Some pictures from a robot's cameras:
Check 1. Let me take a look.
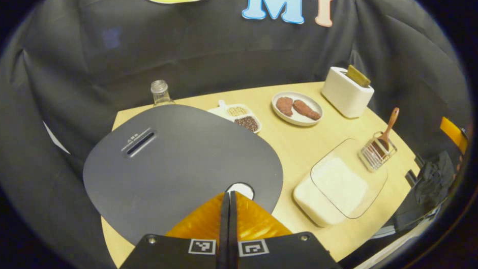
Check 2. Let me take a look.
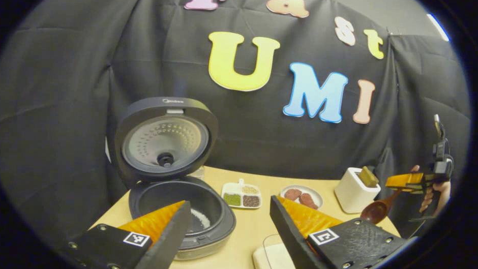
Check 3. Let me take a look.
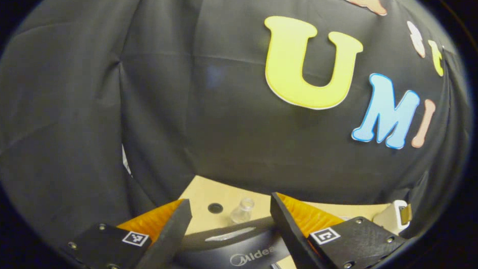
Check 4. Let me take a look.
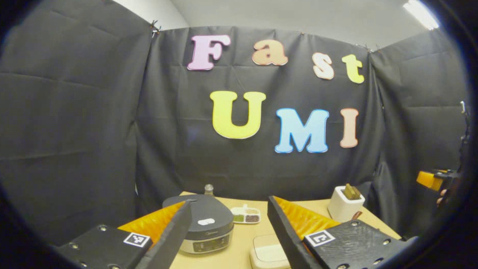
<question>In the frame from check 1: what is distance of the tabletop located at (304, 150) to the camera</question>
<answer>Estimated at 0.509 m.</answer>
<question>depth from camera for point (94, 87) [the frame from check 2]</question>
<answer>It's roughly 0.542 m from the lens.</answer>
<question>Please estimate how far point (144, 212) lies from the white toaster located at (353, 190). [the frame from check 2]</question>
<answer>~0.809 m</answer>
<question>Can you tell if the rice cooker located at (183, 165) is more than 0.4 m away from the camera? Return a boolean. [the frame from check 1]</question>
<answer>False</answer>
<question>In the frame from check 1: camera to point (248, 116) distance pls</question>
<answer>Estimated at 0.599 m.</answer>
